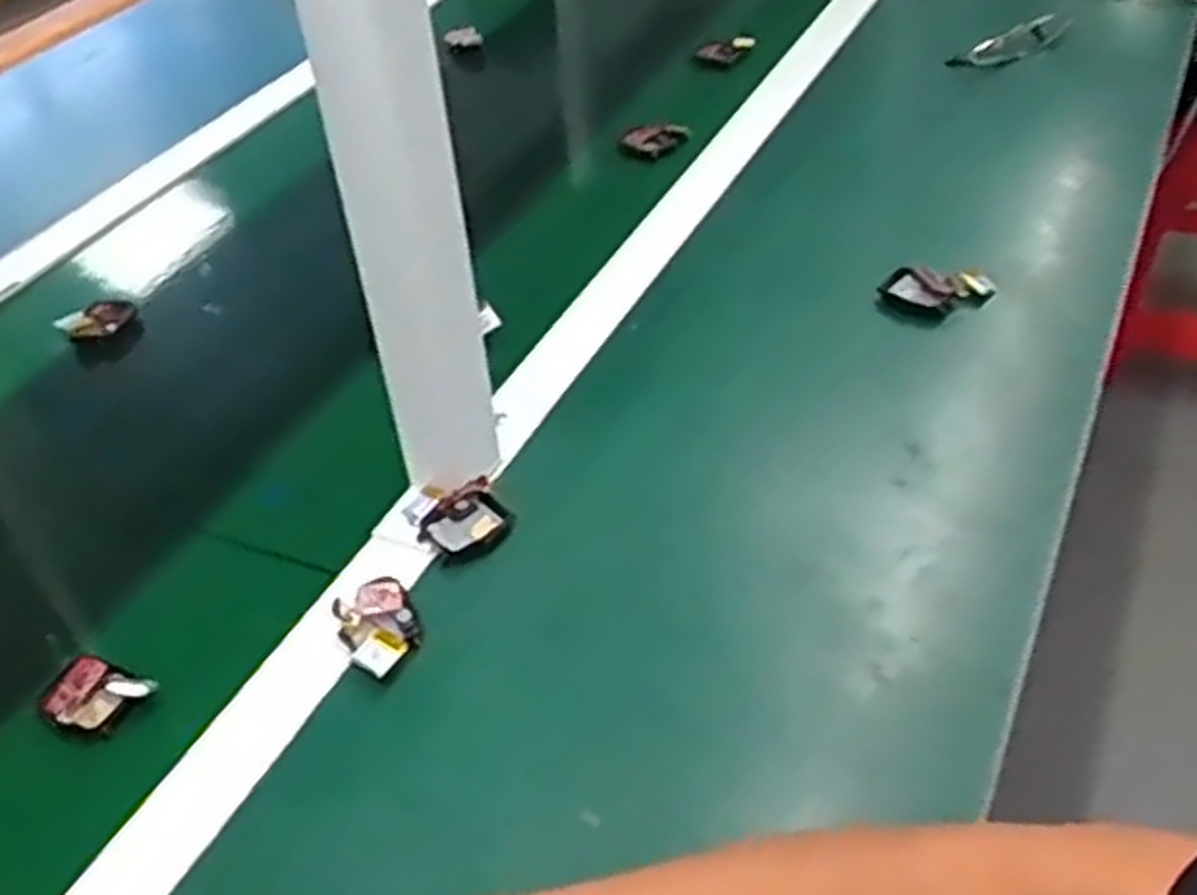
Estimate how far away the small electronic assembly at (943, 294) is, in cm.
76.3
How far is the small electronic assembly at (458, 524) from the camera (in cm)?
63.0
